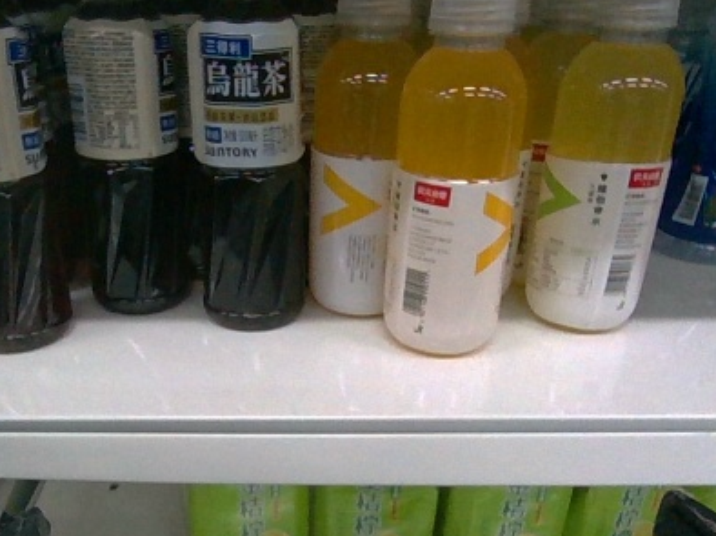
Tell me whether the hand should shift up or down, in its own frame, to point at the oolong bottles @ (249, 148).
down
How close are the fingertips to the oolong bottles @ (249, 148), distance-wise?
~32.6cm
